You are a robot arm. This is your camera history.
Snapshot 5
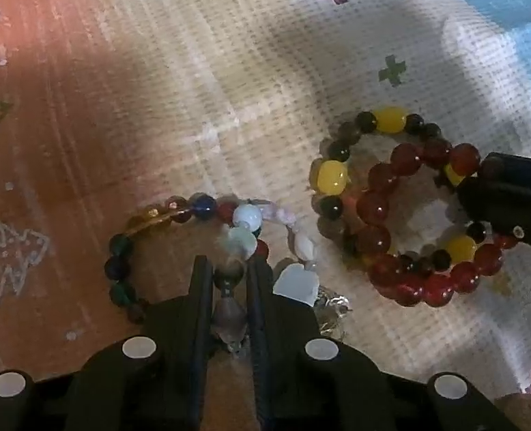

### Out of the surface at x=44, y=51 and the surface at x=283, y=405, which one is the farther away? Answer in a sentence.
The surface at x=44, y=51 is deeper.

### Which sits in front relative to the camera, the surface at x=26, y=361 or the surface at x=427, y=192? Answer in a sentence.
That's the surface at x=26, y=361.

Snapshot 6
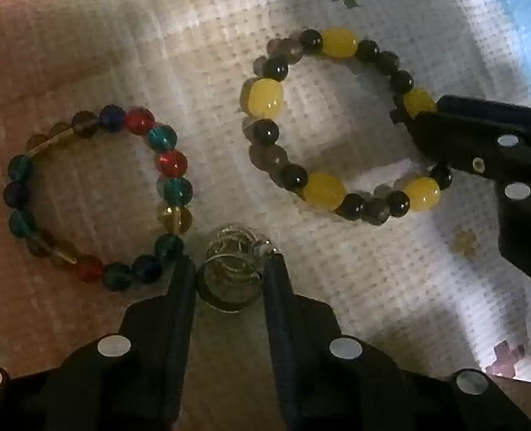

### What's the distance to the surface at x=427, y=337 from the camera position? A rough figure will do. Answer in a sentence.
That's 145mm.

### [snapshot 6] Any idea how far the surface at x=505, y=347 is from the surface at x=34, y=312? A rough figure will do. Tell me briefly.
Approximately 179mm.

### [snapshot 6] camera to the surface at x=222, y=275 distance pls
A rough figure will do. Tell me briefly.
Approximately 131mm.

